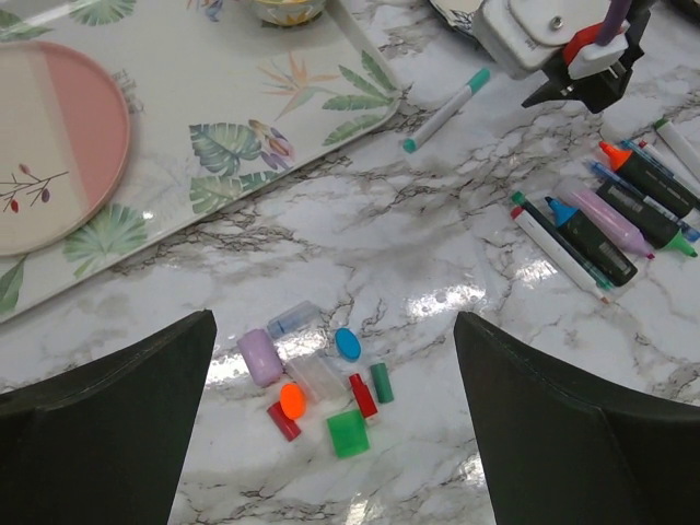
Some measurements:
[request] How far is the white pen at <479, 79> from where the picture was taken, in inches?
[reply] 16.6 inches.
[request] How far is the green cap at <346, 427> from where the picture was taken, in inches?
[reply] 12.7 inches.
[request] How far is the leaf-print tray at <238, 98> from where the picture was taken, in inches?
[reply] 16.1 inches.
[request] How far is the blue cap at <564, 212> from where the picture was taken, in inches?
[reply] 14.8 inches.
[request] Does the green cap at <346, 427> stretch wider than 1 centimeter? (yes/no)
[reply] Yes.
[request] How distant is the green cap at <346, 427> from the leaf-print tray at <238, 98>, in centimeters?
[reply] 31.2 centimeters.
